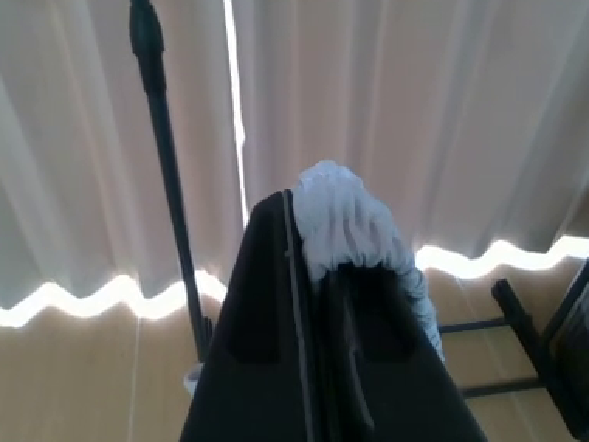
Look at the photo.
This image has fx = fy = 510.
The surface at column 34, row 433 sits 1.07 m from the camera.
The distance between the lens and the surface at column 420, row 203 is 1.22 m.
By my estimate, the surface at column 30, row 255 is 1.21 m from the camera.
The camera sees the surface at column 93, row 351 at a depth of 1.22 m.
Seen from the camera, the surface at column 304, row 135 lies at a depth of 1.05 m.
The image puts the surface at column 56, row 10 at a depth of 0.81 m.
